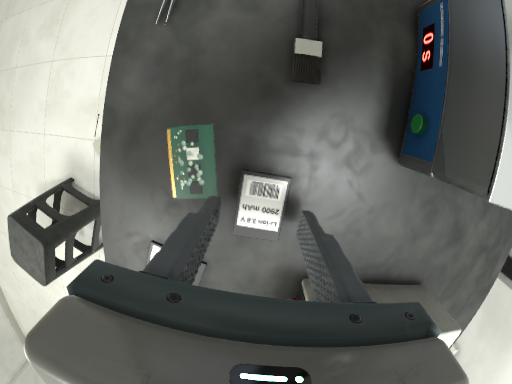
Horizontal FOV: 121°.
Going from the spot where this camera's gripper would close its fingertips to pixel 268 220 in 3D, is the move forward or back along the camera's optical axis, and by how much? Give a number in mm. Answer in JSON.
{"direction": "forward", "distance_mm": 22}

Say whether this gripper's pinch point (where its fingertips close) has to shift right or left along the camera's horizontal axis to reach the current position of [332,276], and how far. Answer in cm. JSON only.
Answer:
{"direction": "right", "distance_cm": 3.5}

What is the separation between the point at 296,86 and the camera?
199 mm

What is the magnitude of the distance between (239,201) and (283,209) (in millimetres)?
42

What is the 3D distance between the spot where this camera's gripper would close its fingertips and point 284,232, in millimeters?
44

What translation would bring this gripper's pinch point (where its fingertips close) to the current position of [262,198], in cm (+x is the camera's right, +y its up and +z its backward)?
(0.3, 1.5, -1.6)

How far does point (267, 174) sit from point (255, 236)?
0.206ft

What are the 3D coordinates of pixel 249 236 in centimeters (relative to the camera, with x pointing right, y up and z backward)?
(-0.6, -4.4, -23.4)

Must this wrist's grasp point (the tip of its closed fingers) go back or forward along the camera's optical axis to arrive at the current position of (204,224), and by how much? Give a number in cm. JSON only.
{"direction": "back", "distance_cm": 6.1}

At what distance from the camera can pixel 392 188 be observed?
8.78 inches

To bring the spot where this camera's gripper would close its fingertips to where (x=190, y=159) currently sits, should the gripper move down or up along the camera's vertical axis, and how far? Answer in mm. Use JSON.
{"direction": "up", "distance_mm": 51}

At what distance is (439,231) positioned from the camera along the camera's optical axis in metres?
0.24

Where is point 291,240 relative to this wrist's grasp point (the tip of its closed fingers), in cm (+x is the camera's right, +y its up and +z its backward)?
(3.3, -2.8, -3.3)

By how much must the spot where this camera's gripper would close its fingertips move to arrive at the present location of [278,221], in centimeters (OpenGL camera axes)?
(1.8, -0.7, -2.2)

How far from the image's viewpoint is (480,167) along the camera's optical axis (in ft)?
0.35

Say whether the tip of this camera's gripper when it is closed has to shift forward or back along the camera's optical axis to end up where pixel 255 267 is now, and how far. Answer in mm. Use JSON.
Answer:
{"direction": "forward", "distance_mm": 43}

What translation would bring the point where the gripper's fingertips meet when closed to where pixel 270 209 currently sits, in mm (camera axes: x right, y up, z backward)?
(10, 5, -19)

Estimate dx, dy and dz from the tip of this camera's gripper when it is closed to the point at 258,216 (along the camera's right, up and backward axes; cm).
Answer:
(-0.1, -0.2, -2.1)

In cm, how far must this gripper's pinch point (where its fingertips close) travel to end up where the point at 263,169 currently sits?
4.4

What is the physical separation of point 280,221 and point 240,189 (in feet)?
0.16
